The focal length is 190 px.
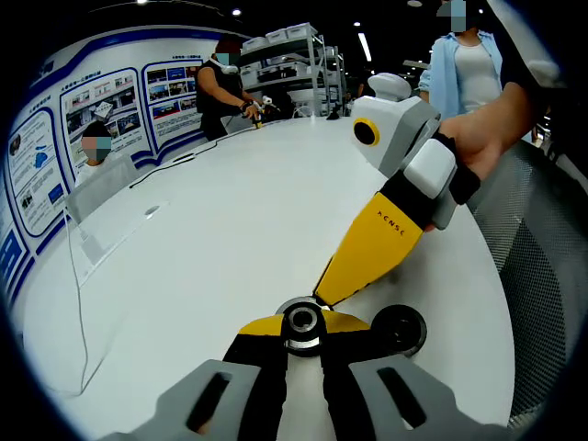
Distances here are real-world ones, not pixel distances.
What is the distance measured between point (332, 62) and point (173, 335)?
12.710 ft

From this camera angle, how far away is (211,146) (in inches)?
34.82

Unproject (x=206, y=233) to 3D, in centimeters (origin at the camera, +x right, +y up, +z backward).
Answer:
(-13.0, -1.2, -24.8)

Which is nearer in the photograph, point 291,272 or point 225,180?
point 291,272

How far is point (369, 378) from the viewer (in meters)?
0.047

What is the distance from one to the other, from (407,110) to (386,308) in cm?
14.6

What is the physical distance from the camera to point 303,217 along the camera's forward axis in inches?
10.05

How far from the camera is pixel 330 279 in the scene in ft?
0.303

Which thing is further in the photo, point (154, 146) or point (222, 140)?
point (154, 146)

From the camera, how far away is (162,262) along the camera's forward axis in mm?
207

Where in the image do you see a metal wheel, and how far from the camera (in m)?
(303, 323), 0.122 m

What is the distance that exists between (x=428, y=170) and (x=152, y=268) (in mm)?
295

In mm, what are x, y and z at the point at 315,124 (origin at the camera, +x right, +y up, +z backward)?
(92, 590, -1032)

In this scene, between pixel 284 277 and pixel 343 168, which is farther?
pixel 343 168

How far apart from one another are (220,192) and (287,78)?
2210 mm

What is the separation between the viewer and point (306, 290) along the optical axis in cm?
16.3

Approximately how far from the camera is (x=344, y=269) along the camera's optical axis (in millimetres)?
91

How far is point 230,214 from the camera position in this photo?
0.927 ft
